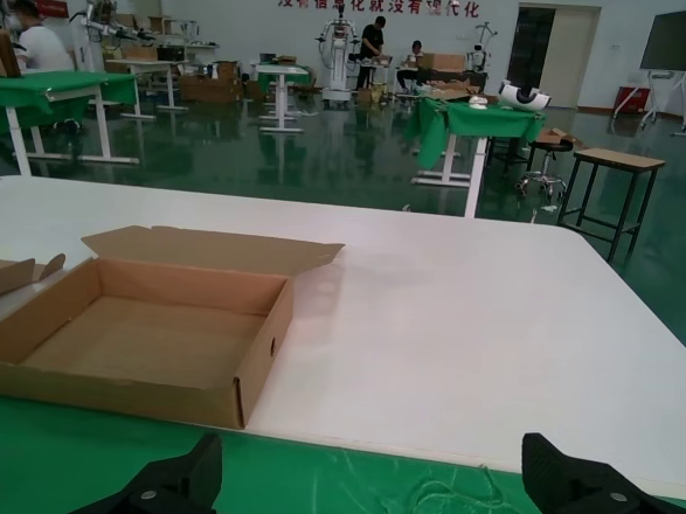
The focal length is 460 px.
<question>I'd like the distance from the camera to the point at column 528, row 28. (Unit: feet) No need to be exact.</question>
<answer>22</answer>
<question>How much is the distance from the point at column 379, row 172 to the point at column 528, row 28 in feet? No need to be exact.</question>
<answer>14</answer>
<question>Depth check: which is nearer the camera, the point at column 534, row 58 or the point at column 379, row 172?</question>
<answer>point at column 379, row 172</answer>
